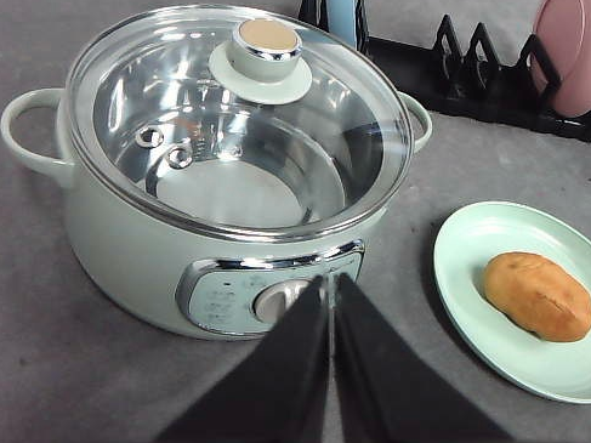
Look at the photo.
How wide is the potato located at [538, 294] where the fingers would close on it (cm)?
The estimated width of the potato located at [538, 294] is 6 cm.
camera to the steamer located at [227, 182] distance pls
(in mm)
From the lens, the steamer located at [227, 182] is about 498 mm away.
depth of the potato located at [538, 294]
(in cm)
The range from the camera to the potato located at [538, 294] is 46 cm.
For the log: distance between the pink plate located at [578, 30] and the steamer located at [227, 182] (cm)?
distance from the pink plate located at [578, 30] to the steamer located at [227, 182] is roughly 43 cm
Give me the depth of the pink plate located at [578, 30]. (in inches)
The pink plate located at [578, 30] sits 25 in from the camera.
